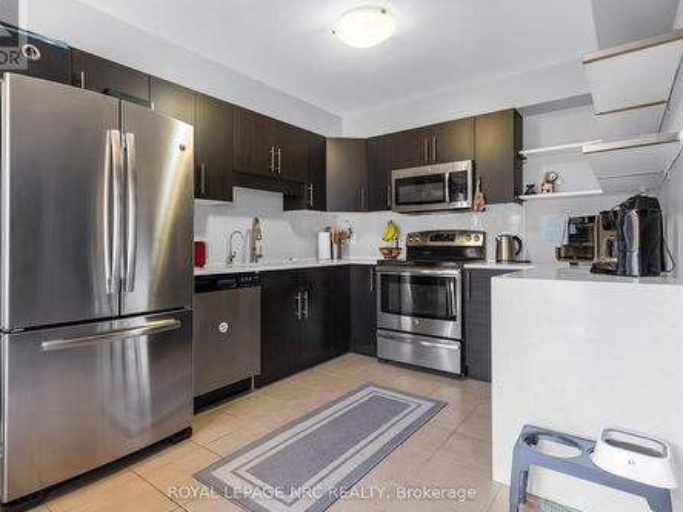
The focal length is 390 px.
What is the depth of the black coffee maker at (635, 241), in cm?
178.4
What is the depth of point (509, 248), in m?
3.482
